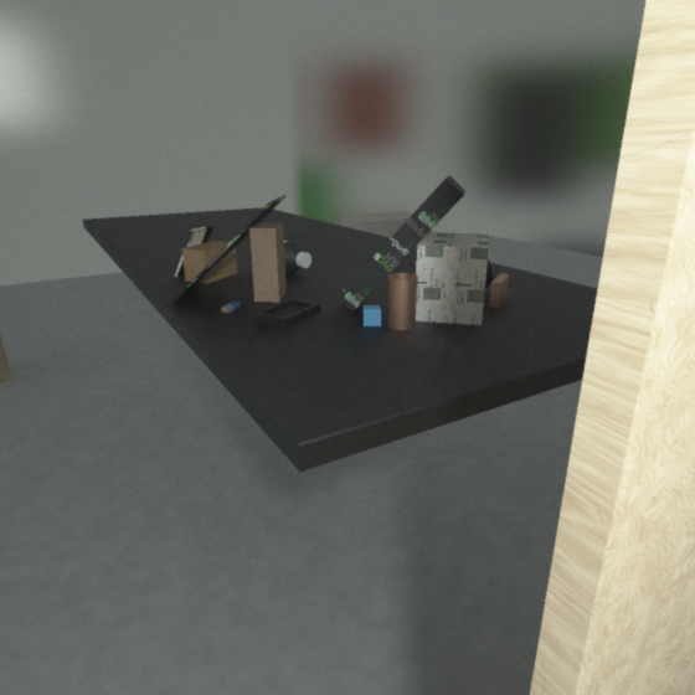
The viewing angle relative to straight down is 69 degrees.
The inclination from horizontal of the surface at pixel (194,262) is 90 degrees.
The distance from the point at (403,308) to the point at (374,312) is 0.044 metres.
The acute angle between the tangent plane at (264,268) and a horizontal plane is 90 degrees.
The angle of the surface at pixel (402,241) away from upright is 0 degrees.
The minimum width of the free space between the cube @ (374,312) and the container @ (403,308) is 0.009 metres.
